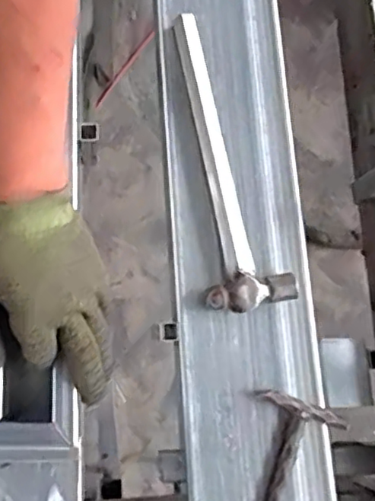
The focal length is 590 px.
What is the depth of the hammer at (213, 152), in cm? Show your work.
Edge pixels: (174, 20), (282, 301)
Actual size across the view ~ 33.3 cm
Size in the image = sqrt((282 - 174)**2 + (301 - 20)**2) = 301 px
Distance = focal length * actual size / size in the image = 590 * 33.3 / 301 = 65.3 cm
